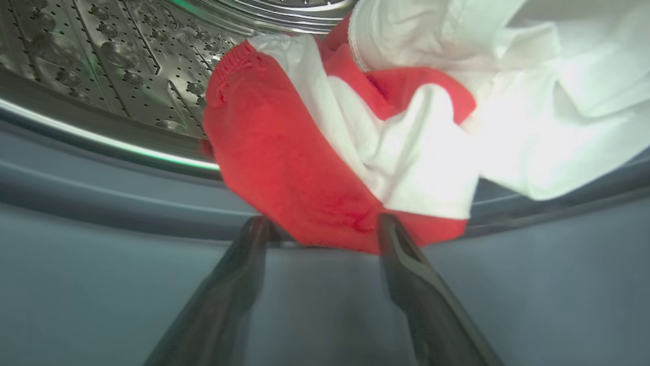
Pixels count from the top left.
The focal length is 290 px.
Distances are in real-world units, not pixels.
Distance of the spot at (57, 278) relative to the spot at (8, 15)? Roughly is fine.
10 inches.
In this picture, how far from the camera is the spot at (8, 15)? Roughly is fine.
8 inches.
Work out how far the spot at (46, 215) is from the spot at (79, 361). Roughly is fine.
2 inches.
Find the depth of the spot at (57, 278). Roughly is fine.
4 inches.
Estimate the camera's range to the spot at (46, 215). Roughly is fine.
4 inches.
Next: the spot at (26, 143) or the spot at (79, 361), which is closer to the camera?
The spot at (79, 361).
